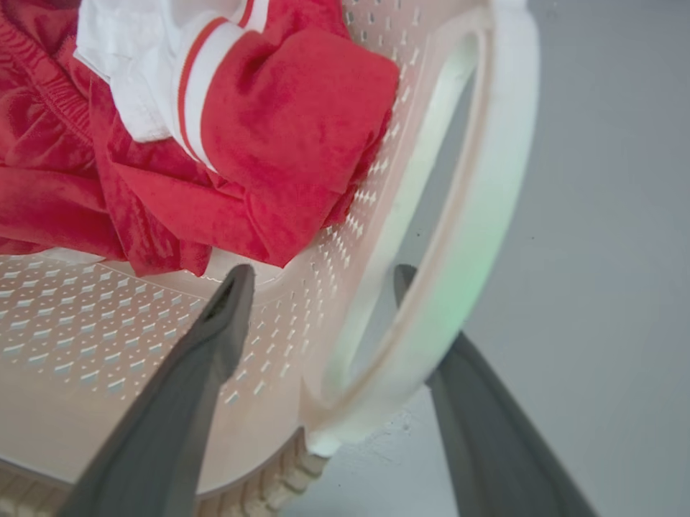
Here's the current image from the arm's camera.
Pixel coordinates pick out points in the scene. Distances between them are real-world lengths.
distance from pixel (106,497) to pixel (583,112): 29.6 cm
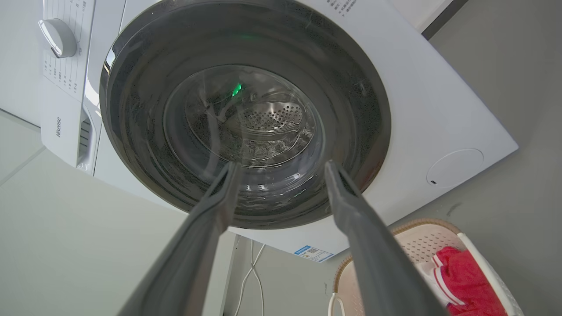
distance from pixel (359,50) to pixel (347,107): 7.6 cm
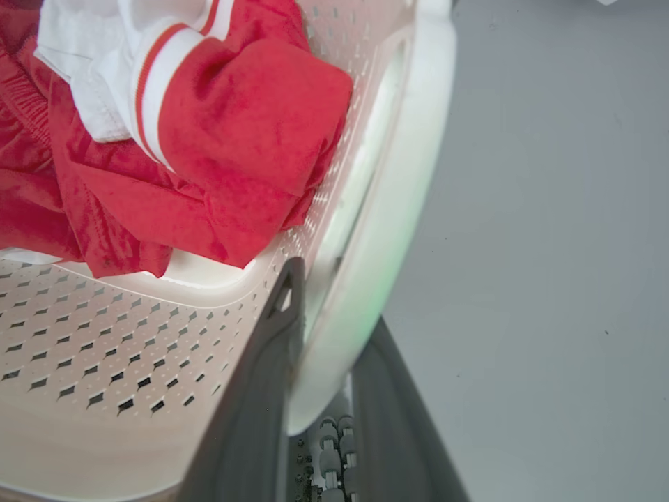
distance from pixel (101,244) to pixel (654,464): 65.1 cm
